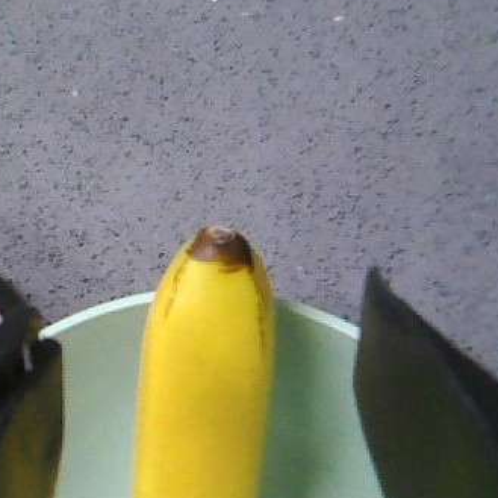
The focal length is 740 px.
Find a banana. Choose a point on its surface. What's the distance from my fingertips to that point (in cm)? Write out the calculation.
Where the fingertips would meet: pixel (208, 356), depth: about 11.7 cm
Banana: pixel (209, 335), depth: about 19.1 cm
Forward = object depth - fingertip depth = 19.1 - 11.7 = 7.4 cm
Right of the fingertips: about 0.2 cm
Down from the fingertips: about 1.5 cm
Distance = sqrt(forward^2 + right^2 + down^2) = sqrt(7.4^2 + 0.2^2 + 1.5^2) = 7.6 cm
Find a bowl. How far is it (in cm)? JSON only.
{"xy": [320, 483], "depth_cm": 26.1}
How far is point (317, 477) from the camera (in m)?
0.26
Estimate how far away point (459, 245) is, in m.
0.32
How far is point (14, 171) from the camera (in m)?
0.40
